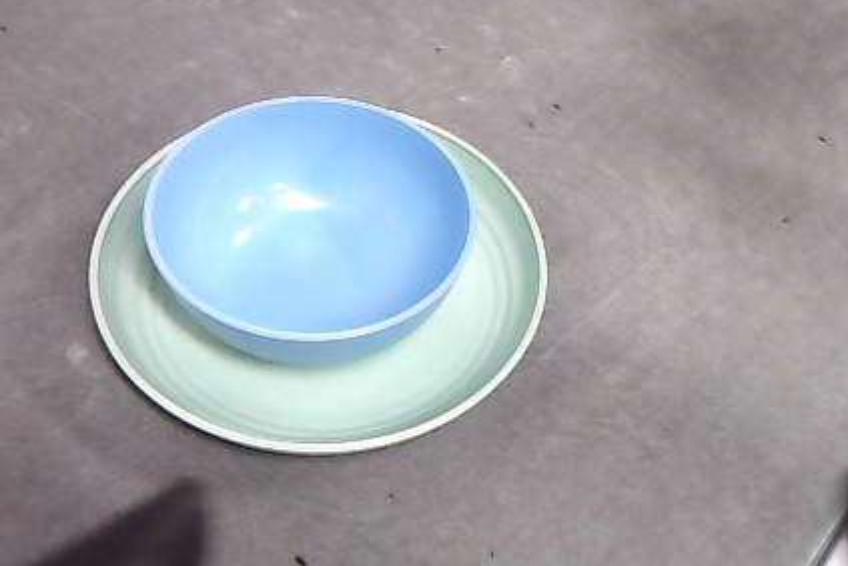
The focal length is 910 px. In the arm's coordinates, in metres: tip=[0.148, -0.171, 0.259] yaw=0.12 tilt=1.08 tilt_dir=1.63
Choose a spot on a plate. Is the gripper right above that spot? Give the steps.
Plate: at (474, 342)
Where the gripper would land: below the picture
Error right in the picture ≈ -0.001 m
Error up in the picture ≈ 0.195 m
Picture right, in the arm's axes = (cos(yaw), sin(yaw)) = (cos(0.12), sin(0.12)) = (0.993, 0.120)
Picture up, in the arm's axes = (-sin(yaw), cos(yaw)) = (-0.120, 0.993)
Move = error right × picture right + error up × picture up = -0.001 × (0.993, 0.120) + 0.195 × (-0.120, 0.993) = (-0.024, 0.194) m
New position = tip + move = (0.148, -0.171) + (-0.024, 0.194) = (0.124, 0.023) m
Distance to move = √((-0.024)² + 0.194²) = 0.195 m
Lined up (within 0.02 m)? 0.195 ≥ 0.02, so no
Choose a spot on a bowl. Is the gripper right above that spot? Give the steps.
Bowl: at (307, 221)
Where the gripper would land: below the picture
Error right in the picture ≈ -0.084 m
Error up in the picture ≈ 0.255 m
Picture right, in the arm's axes = (cos(yaw), sin(yaw)) = (cos(0.12), sin(0.12)) = (0.993, 0.120)
Picture up, in the arm's axes = (-sin(yaw), cos(yaw)) = (-0.120, 0.993)
Move = error right × picture right + error up × picture up = -0.084 × (0.993, 0.120) + 0.255 × (-0.120, 0.993) = (-0.114, 0.243) m
New position = tip + move = (0.148, -0.171) + (-0.114, 0.243) = (0.034, 0.072) m
Distance to move = √((-0.114)² + 0.243²) = 0.268 m
Lined up (within 0.02 m)? 0.268 ≥ 0.02, so no
